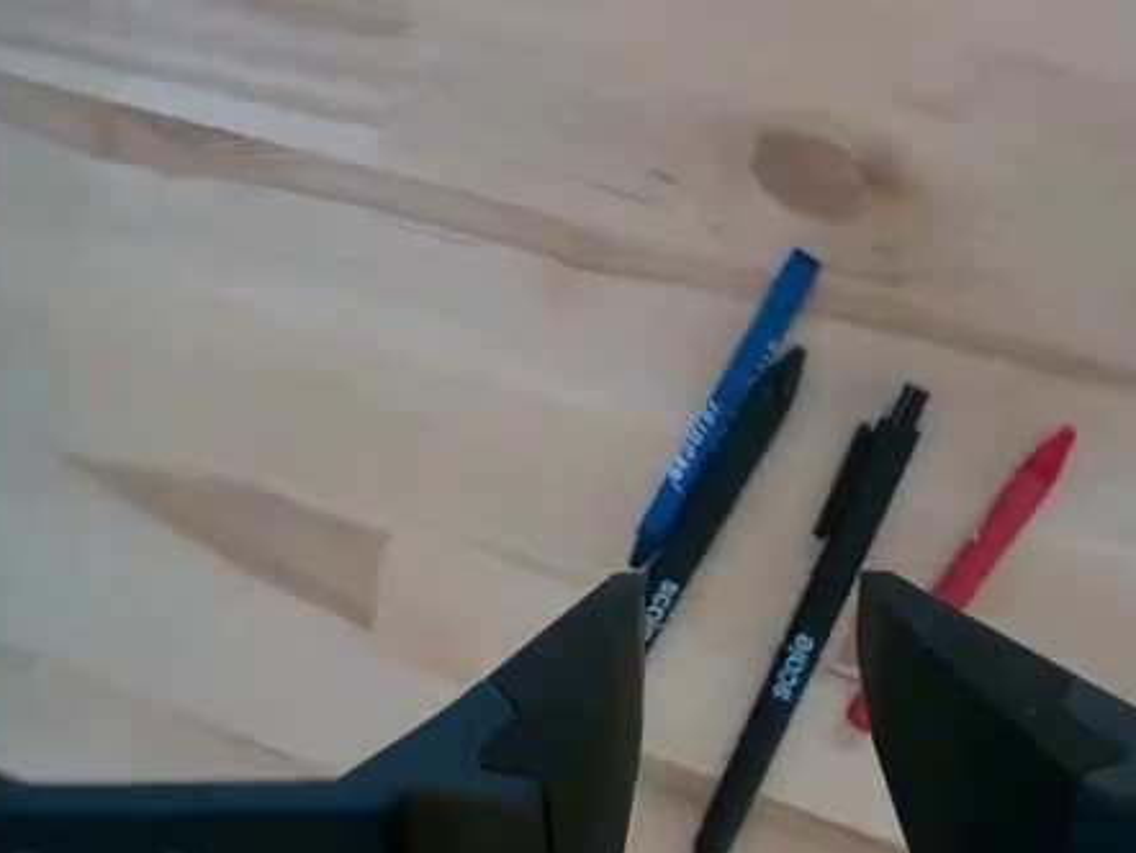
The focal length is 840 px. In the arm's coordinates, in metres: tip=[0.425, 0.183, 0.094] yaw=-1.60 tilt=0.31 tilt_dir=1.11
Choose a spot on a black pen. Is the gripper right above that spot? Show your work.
Black pen: pixel (880, 448)
Where the gripper would land: (836, 455)
Offset right in the image ≈ 0.010 m
Offset up in the image ≈ 0.002 m
Image right, in the arm's axes = (cos(yaw), sin(yaw)) = (cos(-1.60), sin(-1.60)) = (-0.029, -1.000)
Image up, in the arm's axes = (-sin(yaw), cos(yaw)) = (1.000, -0.029)
Move = offset right × image right + offset up × image up = 0.010 × (-0.029, -1.000) + 0.002 × (1.000, -0.029) = (0.002, -0.010) m
Goal = tip + move = (0.425, 0.183) + (0.002, -0.010) = (0.427, 0.173) m
Distance to move = √(0.002² + (-0.010)²) = 0.010 m
Lined up (within 0.02 m)? 0.010 < 0.02, so yes
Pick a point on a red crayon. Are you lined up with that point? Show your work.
Red crayon: pixel (1034, 479)
Where the gripper would land: (836, 455)
Offset right in the image ≈ 0.044 m
Offset up in the image ≈ -0.003 m
Image right, in the arm's axes = (cos(yaw), sin(yaw)) = (cos(-1.60), sin(-1.60)) = (-0.029, -1.000)
Image up, in the arm's axes = (-sin(yaw), cos(yaw)) = (1.000, -0.029)
Move = offset right × image right + offset up × image up = 0.044 × (-0.029, -1.000) + (-0.003) × (1.000, -0.029) = (-0.004, -0.044) m
Goal = tip + move = (0.425, 0.183) + (-0.004, -0.044) = (0.421, 0.139) m
Distance to move = √((-0.004)² + (-0.044)²) = 0.044 m
Lined up (within 0.02 m)? 0.044 ≥ 0.02, so no
